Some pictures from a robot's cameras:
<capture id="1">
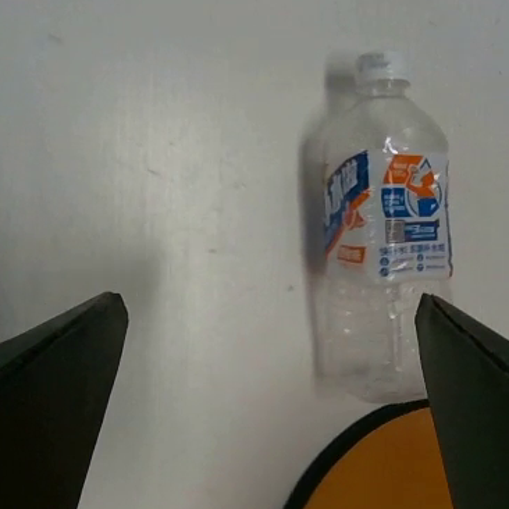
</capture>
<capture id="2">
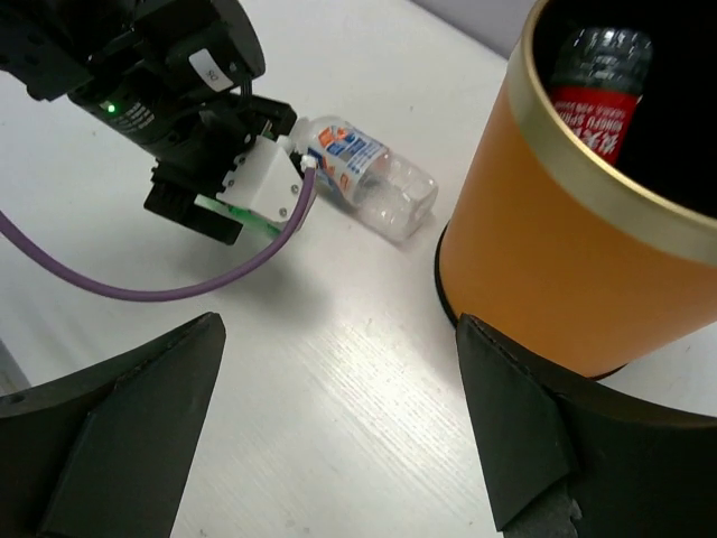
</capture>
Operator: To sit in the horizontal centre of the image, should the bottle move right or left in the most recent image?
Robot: left
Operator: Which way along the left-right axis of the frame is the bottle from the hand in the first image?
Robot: right
